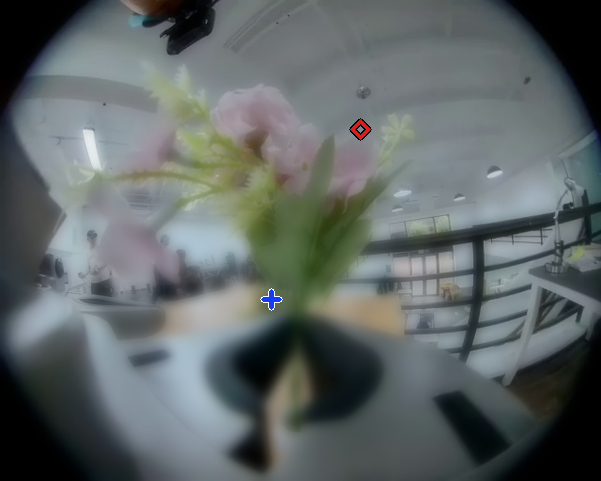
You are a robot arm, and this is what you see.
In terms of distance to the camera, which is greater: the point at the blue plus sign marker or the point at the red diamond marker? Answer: point at the red diamond marker
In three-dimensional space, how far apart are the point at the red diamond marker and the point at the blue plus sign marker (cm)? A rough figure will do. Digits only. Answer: 378
